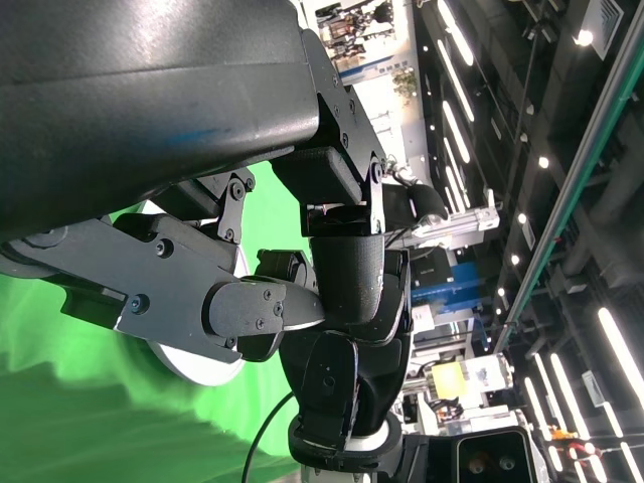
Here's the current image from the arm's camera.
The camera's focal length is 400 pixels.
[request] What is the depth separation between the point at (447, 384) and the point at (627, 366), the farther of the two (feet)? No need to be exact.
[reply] The point at (627, 366) is more remote from the camera than the point at (447, 384) by 6 feet.
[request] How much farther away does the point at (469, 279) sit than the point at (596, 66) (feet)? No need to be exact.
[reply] Taking the point at (596, 66) as the reference, the point at (469, 279) is farther away by 7 feet.
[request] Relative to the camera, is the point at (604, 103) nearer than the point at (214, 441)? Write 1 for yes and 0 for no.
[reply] 0
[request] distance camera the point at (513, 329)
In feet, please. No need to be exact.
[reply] The point at (513, 329) is at a depth of 17 feet.
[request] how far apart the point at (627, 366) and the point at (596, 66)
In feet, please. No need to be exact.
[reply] The point at (596, 66) lies at a distance from the point at (627, 366) of about 8 feet.
